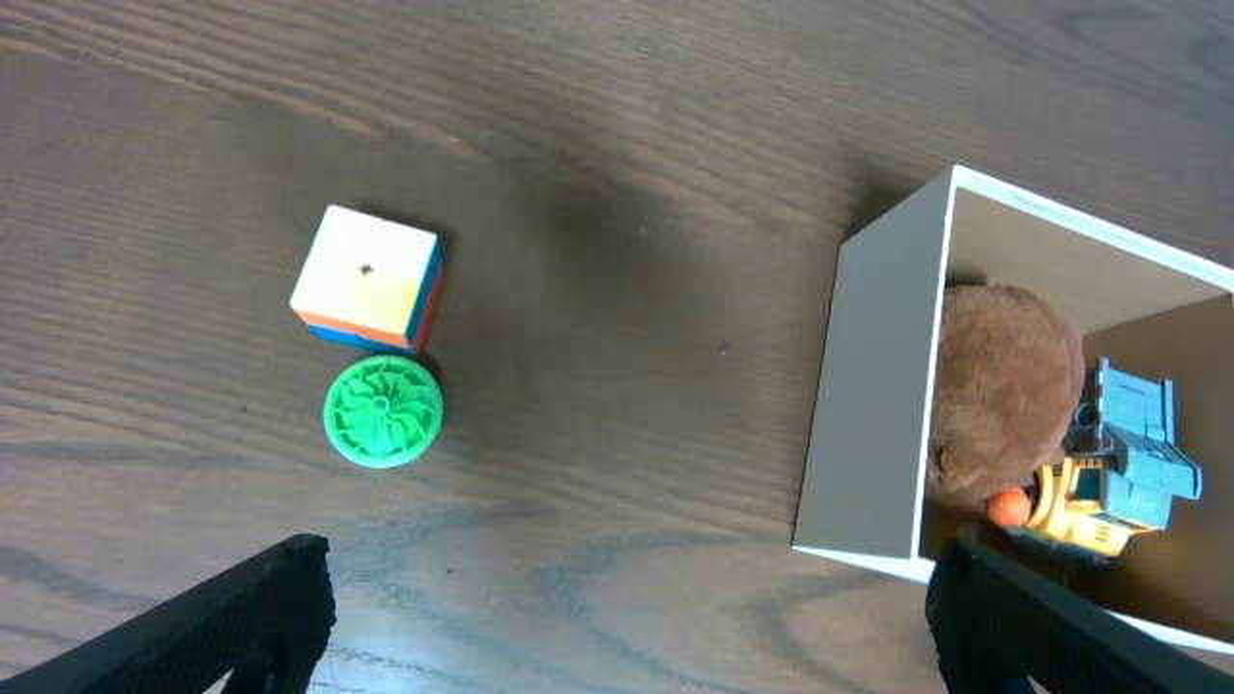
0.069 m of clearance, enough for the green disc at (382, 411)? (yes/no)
yes
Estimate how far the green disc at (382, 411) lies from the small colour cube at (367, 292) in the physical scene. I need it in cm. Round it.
5 cm
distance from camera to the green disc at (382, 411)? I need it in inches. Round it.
11 in
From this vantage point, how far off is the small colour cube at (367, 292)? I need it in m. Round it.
0.27 m
